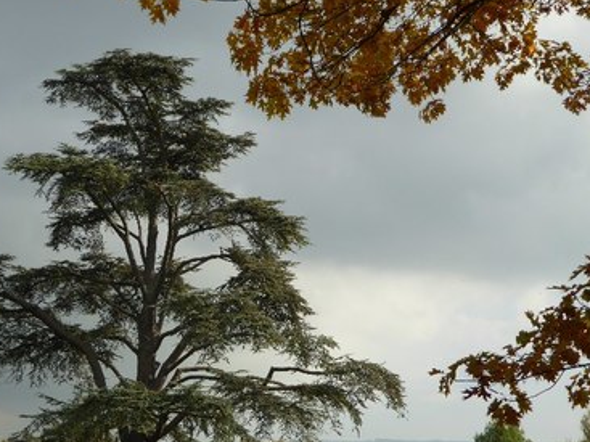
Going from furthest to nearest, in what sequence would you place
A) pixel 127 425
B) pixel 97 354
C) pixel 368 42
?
pixel 97 354, pixel 127 425, pixel 368 42

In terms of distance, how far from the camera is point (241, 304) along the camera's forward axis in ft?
71.1

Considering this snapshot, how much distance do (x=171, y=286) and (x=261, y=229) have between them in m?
3.36

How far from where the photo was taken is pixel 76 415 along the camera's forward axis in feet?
64.0

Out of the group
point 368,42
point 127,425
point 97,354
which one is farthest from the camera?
point 97,354

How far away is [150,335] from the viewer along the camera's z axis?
24467 millimetres

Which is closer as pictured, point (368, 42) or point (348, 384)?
point (368, 42)

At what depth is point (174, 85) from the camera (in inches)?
972

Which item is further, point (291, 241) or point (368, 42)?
point (291, 241)

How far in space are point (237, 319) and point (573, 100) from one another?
44.7 feet

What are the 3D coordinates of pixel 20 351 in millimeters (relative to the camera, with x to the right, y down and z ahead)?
(-8254, 3904, 23941)

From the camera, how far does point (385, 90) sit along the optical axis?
7.61 meters

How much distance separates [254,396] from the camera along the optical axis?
2142cm

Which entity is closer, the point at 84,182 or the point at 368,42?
the point at 368,42

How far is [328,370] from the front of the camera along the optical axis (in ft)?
73.6

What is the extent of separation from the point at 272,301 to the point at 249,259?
1396mm

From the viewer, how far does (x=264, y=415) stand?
21214 mm

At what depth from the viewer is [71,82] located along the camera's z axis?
2470 cm

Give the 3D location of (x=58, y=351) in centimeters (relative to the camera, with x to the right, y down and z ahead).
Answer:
(-713, 392, 2410)

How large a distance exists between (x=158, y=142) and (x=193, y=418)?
9.05 m

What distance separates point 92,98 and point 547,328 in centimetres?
2128

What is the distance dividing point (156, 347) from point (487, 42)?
18283 millimetres

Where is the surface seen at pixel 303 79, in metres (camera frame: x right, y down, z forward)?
(0.07, -1.25, 7.33)
